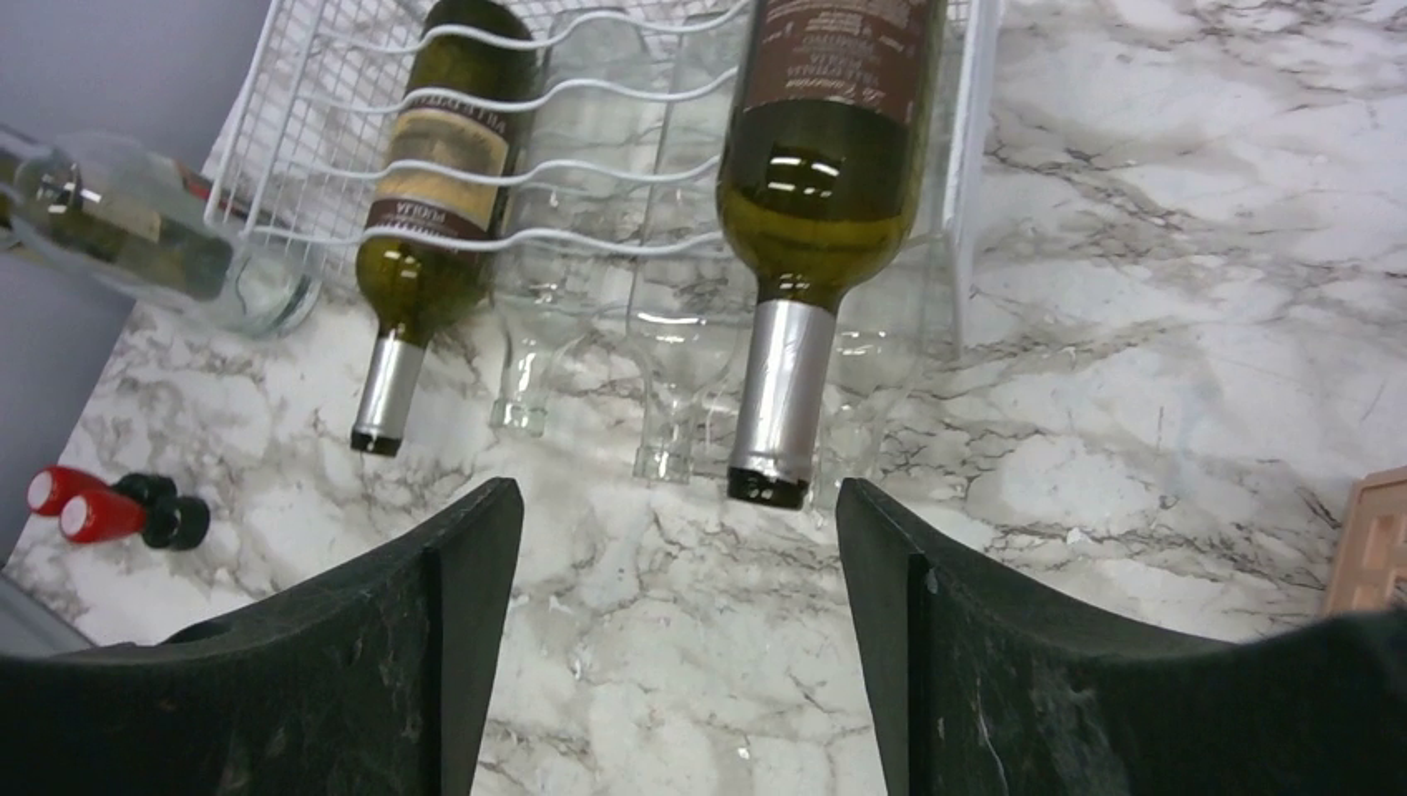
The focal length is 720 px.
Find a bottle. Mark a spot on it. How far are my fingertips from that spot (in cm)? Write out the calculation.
Where the fingertips would meet: at (681, 494), depth ≈ 14.9 cm
Bottle: at (828, 120), depth ≈ 23.4 cm
Forward = object depth - fingertip depth = 23.4 - 14.9 = 8.5 cm
Right of the fingertips ≈ 4.5 cm
Down from the fingertips ≈ -11.1 cm
Total distance = √(forward² + right² + down²) = √(8.5² + 4.5² + (-11.1)²) = 14.7 cm
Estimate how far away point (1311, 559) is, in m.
0.30
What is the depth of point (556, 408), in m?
0.45
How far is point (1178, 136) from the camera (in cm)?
36.4
